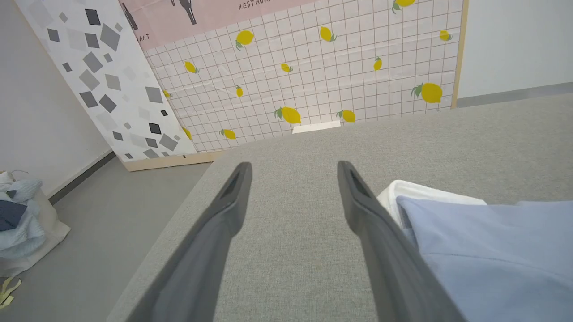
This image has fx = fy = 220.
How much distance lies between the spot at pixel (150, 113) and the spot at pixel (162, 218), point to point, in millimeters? They're about 535 mm apart.
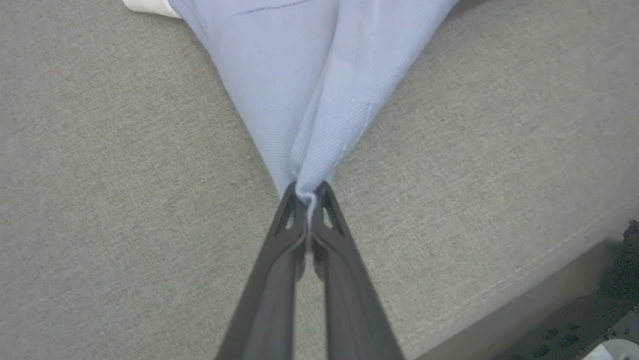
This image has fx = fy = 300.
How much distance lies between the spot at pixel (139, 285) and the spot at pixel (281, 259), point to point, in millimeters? They're about 141 mm apart.
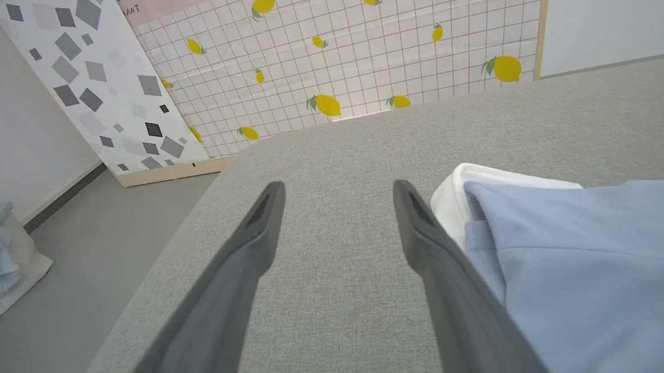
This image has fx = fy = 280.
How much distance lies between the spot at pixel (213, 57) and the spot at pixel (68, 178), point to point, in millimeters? They're about 1264 mm apart.
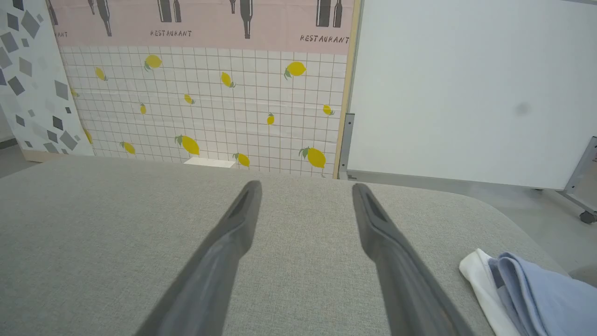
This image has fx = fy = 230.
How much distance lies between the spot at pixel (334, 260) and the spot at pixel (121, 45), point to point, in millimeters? They're about 1166 mm apart.
